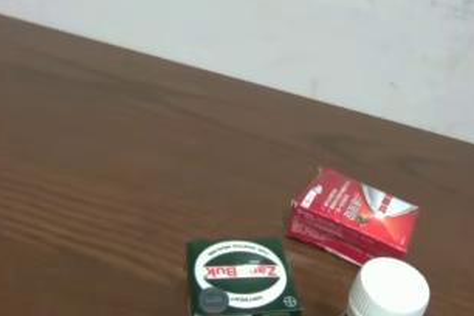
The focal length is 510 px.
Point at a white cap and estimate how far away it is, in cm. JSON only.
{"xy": [391, 291], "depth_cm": 19.5}
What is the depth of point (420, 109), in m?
0.583
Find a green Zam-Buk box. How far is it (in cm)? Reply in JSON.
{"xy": [242, 291], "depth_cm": 29.4}
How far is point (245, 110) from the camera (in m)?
0.543
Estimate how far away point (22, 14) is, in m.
0.599
